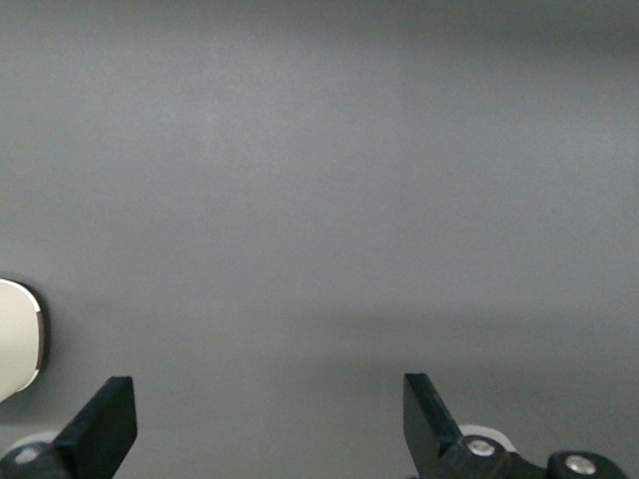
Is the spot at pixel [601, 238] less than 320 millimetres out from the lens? no
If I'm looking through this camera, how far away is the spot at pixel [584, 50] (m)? 0.517 metres
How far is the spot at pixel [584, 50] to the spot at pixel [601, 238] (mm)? 212 millimetres
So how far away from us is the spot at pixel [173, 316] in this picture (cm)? 54.1 centimetres
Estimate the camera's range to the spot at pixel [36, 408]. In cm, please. 55.0 centimetres
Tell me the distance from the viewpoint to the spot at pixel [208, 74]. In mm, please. 513 millimetres
